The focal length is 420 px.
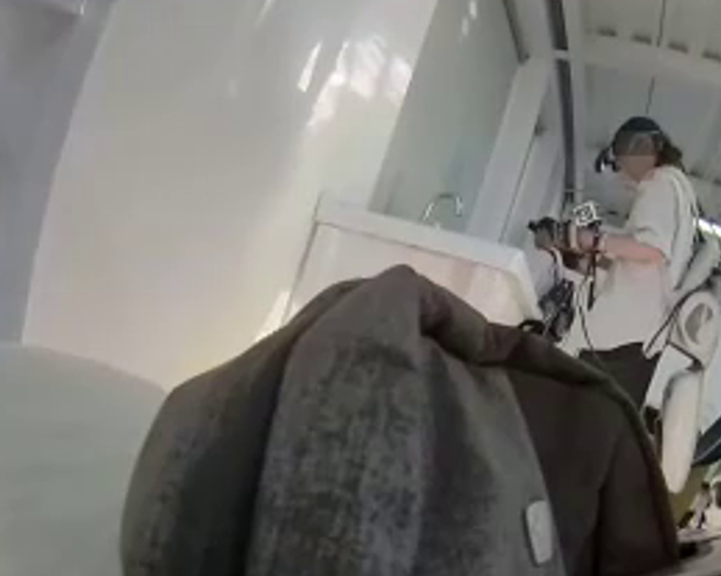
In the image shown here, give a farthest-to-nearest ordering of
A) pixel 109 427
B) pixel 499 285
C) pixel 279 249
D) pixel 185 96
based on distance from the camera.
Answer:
pixel 279 249 > pixel 499 285 > pixel 185 96 > pixel 109 427

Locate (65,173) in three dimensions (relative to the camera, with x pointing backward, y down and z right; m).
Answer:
(-0.527, -0.185, -0.412)

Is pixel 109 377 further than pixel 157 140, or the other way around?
pixel 157 140

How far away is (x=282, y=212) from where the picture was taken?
3.167ft

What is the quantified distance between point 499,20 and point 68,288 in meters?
2.639

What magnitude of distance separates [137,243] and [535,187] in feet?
11.979

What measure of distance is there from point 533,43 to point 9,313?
127.58 inches

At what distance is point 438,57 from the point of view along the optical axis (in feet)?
5.743

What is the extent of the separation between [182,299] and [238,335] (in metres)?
0.194

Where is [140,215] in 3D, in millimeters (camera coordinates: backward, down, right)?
(-654, -134, -359)

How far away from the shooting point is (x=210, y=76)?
2.327 ft

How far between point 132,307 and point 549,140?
3.832 m

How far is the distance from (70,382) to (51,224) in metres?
0.449

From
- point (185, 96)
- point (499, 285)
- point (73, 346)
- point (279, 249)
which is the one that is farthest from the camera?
point (279, 249)

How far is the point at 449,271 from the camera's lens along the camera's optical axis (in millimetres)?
915

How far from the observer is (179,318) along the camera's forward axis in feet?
2.537

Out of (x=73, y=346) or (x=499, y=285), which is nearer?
(x=73, y=346)

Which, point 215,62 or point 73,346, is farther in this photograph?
point 215,62

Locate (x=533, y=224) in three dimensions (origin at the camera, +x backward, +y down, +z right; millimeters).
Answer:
(-3248, -514, 1311)

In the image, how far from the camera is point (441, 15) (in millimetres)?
1688

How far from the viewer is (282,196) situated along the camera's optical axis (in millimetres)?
953

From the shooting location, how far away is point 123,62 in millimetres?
566

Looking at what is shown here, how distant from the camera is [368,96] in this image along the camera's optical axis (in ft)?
3.768
